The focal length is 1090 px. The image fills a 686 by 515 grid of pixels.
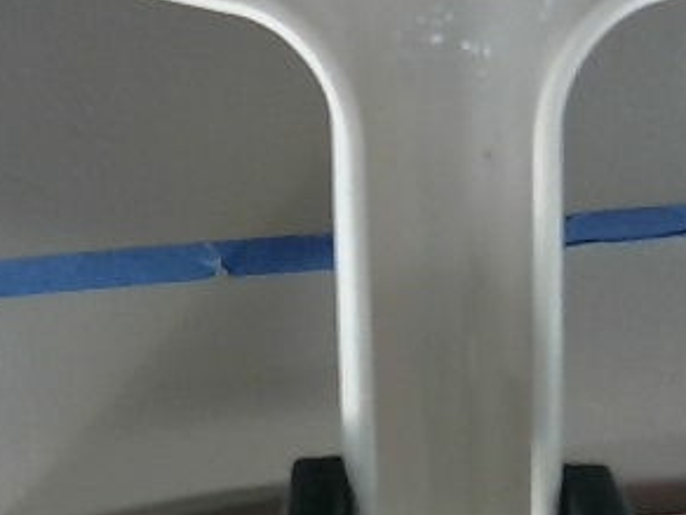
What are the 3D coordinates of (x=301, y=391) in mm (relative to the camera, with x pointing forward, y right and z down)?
(269, -10, 33)

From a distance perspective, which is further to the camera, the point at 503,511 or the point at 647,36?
the point at 647,36

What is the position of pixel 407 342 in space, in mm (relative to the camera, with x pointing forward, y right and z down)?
(149, 9, 12)

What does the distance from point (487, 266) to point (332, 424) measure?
5.24 inches

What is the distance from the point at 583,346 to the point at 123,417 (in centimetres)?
11.5

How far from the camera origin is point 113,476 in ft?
0.894

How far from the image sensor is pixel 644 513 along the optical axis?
28.4 centimetres

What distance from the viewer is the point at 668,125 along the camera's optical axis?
253 millimetres

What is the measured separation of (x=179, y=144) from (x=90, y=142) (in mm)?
20

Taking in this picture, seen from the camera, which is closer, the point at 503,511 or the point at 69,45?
the point at 503,511

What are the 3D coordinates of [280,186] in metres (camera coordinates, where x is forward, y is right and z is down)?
(0.253, -0.014, -0.016)

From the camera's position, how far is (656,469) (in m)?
0.280

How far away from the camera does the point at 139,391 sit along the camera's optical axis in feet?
0.873

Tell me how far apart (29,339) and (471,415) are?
0.478 ft

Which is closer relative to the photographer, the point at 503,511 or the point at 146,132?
the point at 503,511

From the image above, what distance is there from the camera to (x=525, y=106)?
5.72 inches

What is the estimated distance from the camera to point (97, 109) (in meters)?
0.245

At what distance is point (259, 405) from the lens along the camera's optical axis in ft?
0.882

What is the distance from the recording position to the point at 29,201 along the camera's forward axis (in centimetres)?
25.1

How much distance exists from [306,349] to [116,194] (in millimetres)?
58

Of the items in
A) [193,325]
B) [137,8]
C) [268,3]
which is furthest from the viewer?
[193,325]

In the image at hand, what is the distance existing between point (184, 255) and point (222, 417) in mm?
43

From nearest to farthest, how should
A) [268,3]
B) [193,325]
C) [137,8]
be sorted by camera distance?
[268,3], [137,8], [193,325]
